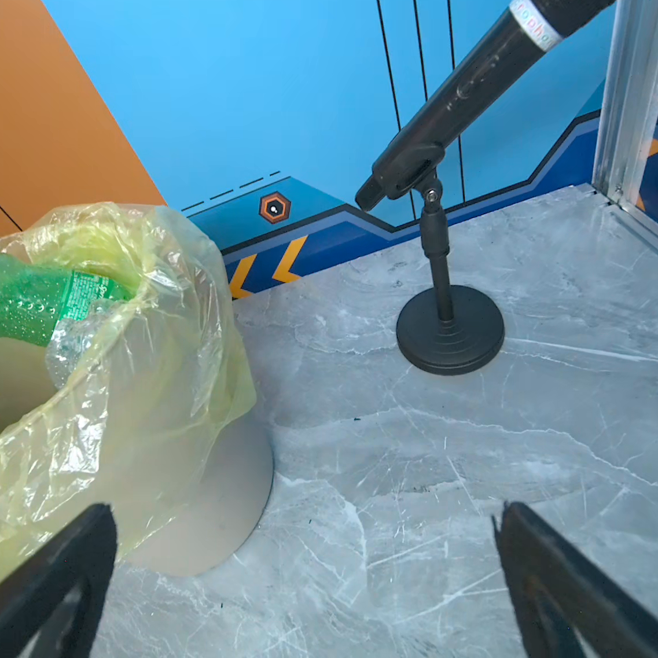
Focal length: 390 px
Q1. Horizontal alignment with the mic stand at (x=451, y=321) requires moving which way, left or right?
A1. Right.

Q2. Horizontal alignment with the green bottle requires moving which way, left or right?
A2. Left.

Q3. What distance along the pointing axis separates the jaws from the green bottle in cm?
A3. Approximately 19.3 cm.

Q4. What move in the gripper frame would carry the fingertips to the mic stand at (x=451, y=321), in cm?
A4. 16.5 cm right; 12.4 cm down; 30.9 cm forward.

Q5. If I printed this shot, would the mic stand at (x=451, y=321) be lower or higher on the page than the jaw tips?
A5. Higher.

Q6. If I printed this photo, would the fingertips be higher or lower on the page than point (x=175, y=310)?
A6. Lower.

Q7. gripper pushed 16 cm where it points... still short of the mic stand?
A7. Yes.

